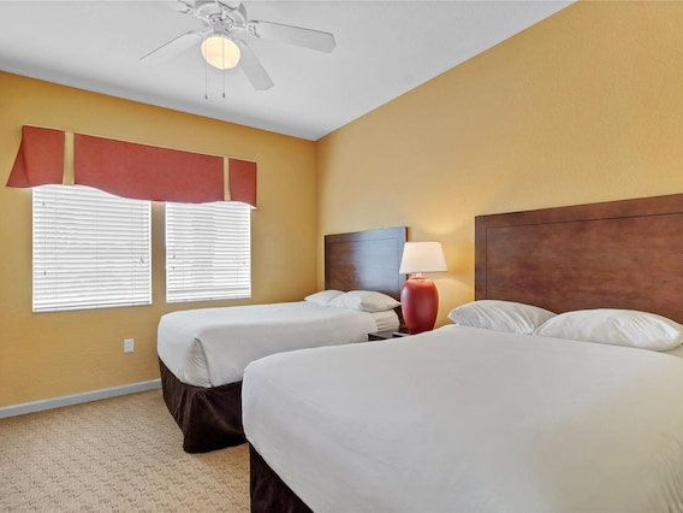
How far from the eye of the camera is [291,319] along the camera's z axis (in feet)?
9.35

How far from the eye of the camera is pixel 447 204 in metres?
3.08

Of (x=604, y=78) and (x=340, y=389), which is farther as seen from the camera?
(x=604, y=78)

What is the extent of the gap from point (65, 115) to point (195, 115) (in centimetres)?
107

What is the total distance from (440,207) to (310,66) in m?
1.51

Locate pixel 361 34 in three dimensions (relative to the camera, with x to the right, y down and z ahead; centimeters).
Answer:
(13, -147, 253)

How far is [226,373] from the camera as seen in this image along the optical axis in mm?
2445

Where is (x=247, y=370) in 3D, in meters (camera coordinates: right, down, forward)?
(-0.42, 0.50, 1.69)

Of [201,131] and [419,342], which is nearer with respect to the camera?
[419,342]

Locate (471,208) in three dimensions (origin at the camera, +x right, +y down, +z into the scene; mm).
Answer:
(988, -360, 2896)

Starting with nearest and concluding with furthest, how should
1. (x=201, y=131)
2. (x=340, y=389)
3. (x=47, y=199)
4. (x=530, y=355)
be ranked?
1. (x=340, y=389)
2. (x=530, y=355)
3. (x=47, y=199)
4. (x=201, y=131)

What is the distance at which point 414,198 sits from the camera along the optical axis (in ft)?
11.1

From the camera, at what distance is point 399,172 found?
11.6 feet

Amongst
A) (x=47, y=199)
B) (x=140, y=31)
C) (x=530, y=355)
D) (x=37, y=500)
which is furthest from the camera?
(x=47, y=199)

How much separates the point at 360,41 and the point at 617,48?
1518mm

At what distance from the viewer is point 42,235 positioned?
3.08 metres

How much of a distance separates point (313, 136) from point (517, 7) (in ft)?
8.69

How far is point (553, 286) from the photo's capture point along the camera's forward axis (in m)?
2.36

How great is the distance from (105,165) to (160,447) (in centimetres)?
235

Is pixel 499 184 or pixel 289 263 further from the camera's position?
pixel 289 263

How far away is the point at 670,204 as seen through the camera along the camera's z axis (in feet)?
6.31

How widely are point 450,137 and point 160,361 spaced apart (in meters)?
2.98

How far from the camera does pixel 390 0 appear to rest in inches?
87.2
